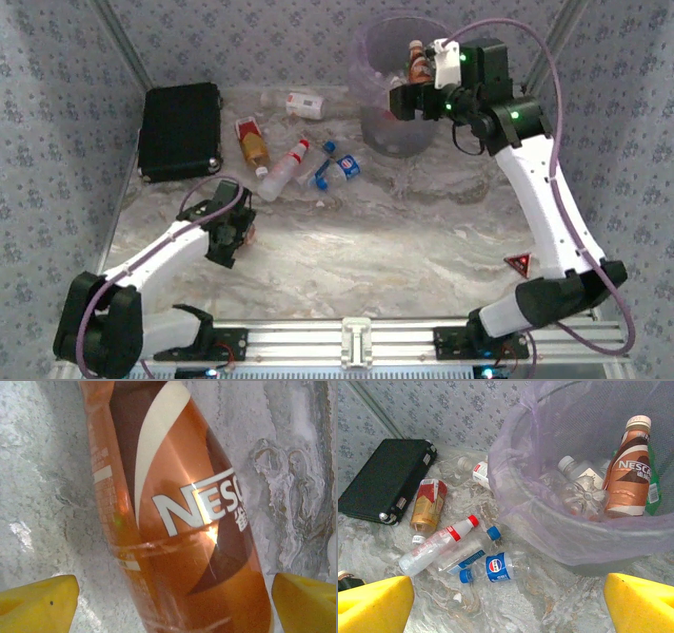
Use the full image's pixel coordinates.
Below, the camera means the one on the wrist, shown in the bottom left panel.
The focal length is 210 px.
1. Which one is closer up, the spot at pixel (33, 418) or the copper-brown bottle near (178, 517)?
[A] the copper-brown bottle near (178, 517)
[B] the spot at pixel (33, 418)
[A]
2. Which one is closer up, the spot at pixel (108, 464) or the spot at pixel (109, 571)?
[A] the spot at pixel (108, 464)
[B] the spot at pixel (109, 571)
[A]
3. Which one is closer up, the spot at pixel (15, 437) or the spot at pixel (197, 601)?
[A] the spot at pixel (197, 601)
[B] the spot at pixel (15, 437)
[A]
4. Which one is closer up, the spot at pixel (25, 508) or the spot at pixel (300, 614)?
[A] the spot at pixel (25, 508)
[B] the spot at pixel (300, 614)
[B]
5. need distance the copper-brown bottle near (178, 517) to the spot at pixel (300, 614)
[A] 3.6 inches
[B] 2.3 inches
[B]
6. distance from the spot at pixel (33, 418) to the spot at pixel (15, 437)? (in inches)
0.5 inches
